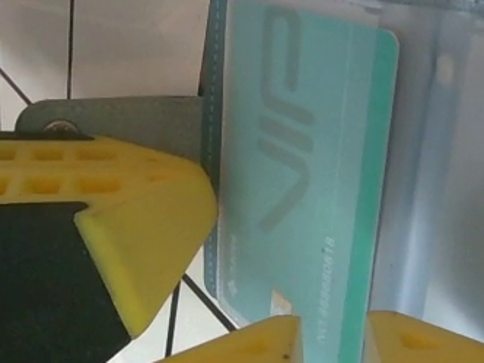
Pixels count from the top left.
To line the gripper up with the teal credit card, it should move 0.5 centimeters to the left and 2.7 centimeters up.
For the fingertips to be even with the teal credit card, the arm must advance 4.9 centimeters.
